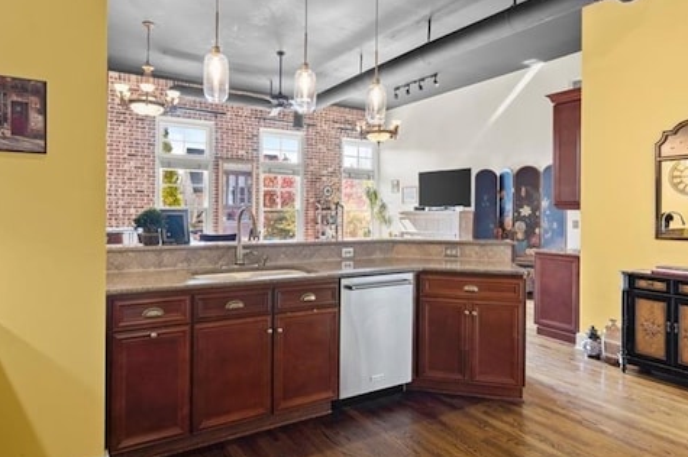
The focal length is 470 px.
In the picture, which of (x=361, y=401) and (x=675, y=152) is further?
(x=675, y=152)

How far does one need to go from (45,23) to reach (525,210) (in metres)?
6.74

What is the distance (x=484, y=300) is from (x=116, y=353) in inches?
90.6

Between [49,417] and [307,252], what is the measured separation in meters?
1.92

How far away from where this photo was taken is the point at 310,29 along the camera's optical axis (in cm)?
556

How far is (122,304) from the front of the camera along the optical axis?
2.25 metres

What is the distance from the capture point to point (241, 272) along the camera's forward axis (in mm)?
3102

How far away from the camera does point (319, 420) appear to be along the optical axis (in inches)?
117

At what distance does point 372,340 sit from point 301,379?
55 cm

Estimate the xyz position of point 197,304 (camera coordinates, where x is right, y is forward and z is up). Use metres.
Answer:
(-0.78, 2.47, -0.40)

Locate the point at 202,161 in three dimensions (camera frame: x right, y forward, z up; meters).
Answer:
(-2.46, 7.97, 1.17)

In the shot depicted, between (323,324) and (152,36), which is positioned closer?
(323,324)

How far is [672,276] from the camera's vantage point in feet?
12.2

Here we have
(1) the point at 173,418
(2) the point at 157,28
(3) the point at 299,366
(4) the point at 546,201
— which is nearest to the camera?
(1) the point at 173,418

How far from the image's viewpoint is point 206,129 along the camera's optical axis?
8021 millimetres

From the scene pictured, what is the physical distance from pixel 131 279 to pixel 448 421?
81.6 inches

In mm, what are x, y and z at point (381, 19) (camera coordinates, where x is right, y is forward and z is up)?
(417, 5251, 2363)

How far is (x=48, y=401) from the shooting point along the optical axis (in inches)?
80.1

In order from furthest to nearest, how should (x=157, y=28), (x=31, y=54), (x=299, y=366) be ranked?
(x=157, y=28), (x=299, y=366), (x=31, y=54)

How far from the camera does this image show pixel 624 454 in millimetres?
2655

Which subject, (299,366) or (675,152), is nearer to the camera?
(299,366)

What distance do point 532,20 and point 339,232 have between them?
2.52m

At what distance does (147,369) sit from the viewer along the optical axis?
2.33 meters
